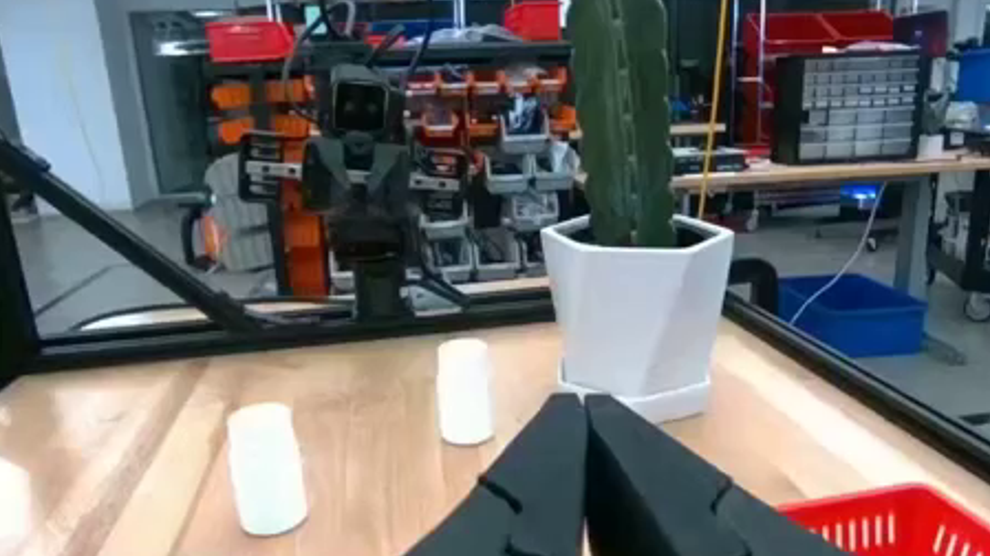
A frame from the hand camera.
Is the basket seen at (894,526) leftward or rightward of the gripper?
right
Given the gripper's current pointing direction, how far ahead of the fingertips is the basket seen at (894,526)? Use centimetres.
approx. 18.1 cm
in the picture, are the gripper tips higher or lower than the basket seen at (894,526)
higher
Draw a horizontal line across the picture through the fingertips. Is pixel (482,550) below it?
yes
